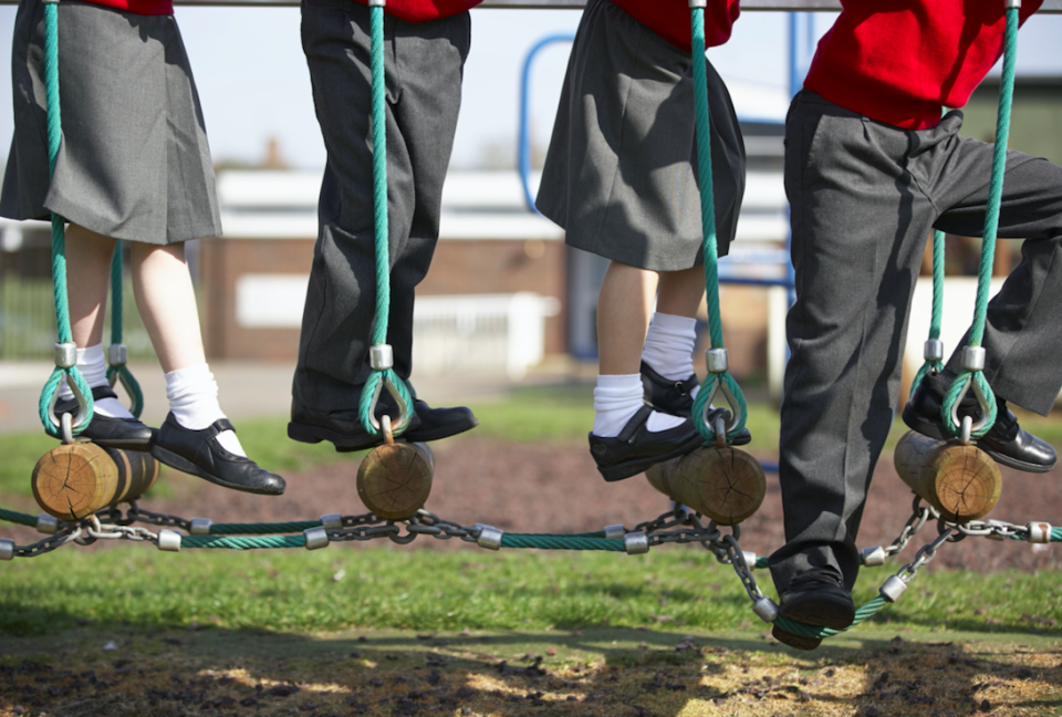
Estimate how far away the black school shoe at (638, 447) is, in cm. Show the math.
Edges: (593, 459), (690, 419)
Physical span parallel to the image plane ≈ 26.0 cm
Span in pixels = √((690 - 593)² + (459 - 419)²) = 105 px
Focal length ≈ 1950 px
Distance from the camera = focal length × physical span / span in pixels = 1950 × 26.0 / 105 = 482.9 cm
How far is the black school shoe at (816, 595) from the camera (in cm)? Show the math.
Edges: (779, 603), (853, 603)
Physical span parallel to the image plane ≈ 16.3 cm
Span in pixels = 853 - 779 = 74 px
Distance from the camera = focal length × physical span / span in pixels = 1950 × 16.3 / 74 = 429.5 cm
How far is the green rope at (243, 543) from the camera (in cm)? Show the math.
Edges: (181, 543), (305, 542)
Physical span parallel to the image plane ≈ 30.8 cm
Span in pixels = √((305 - 181)² + (543 - 542)²) = 124 px
Distance from the camera = focal length × physical span / span in pixels = 1950 × 30.8 / 124 = 484.4 cm
